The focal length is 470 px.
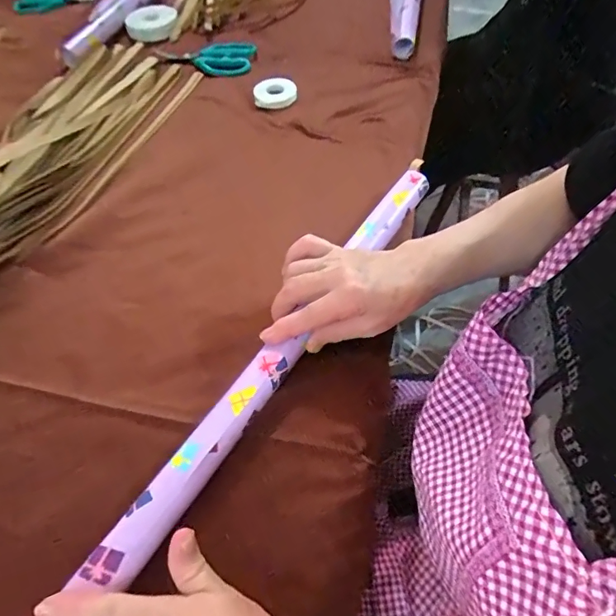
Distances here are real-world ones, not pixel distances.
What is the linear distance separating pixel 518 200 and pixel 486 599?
1.084 ft

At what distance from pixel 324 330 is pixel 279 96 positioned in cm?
38.8

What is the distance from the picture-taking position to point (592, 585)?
0.591 ft

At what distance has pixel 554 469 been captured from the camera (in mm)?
214

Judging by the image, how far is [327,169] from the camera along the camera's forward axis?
0.550 m

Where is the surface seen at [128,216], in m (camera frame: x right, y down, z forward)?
(-0.194, -0.098, 0.511)

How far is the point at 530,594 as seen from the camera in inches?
8.16

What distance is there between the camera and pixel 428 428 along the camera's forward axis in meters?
0.325

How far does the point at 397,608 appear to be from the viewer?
41.3 centimetres

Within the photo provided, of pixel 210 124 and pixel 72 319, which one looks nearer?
pixel 72 319

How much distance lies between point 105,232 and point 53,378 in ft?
0.563

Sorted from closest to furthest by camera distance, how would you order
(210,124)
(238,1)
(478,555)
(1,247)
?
(478,555)
(1,247)
(210,124)
(238,1)

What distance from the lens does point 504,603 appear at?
21.9 cm

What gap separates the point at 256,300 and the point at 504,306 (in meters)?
0.246

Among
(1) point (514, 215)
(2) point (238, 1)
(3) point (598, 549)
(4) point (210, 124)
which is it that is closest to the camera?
(3) point (598, 549)

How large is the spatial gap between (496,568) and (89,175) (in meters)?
0.558

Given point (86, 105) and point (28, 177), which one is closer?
point (28, 177)

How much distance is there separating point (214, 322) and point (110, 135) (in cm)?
32.2

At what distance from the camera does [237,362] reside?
16.46 inches

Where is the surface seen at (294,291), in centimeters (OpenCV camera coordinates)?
(-1.1, -1.3, 39.0)

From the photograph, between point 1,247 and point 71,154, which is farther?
point 71,154

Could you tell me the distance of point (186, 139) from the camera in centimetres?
59.5

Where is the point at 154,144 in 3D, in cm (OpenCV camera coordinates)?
(-19.0, -20.2, 58.8)
